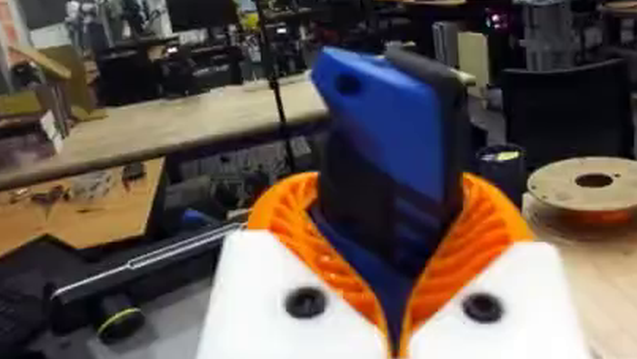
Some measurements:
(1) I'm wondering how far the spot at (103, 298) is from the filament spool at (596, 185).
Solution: 2.6 ft
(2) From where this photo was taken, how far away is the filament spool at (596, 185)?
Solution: 2.8 ft
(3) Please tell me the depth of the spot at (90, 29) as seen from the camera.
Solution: 14.1 ft
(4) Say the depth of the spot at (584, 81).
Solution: 5.7 ft
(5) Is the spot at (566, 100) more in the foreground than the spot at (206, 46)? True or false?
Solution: true
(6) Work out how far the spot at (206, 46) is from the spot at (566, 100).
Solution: 8.6 ft
